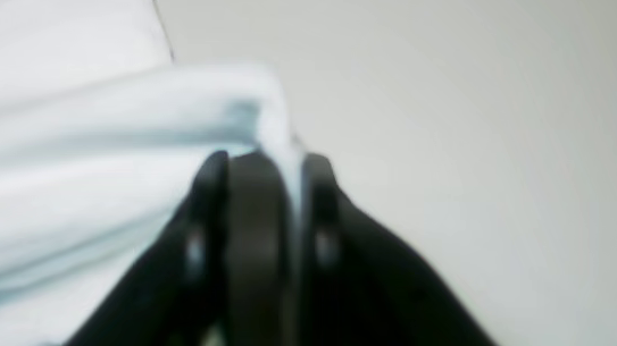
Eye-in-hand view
Who's closer to the camera, point 88,185 or point 388,39? -> point 88,185
Camera distance of point 203,33? -> 0.176 m
What distance separates point 426,231 from the camera? -> 0.150 m
Point 488,167 — depth? -> 0.154 m
Tell me if point 470,48 is beyond 0.08 m from the camera. -> yes
Looking at this photo, what's the depth of point 556,3? -> 0.169 m
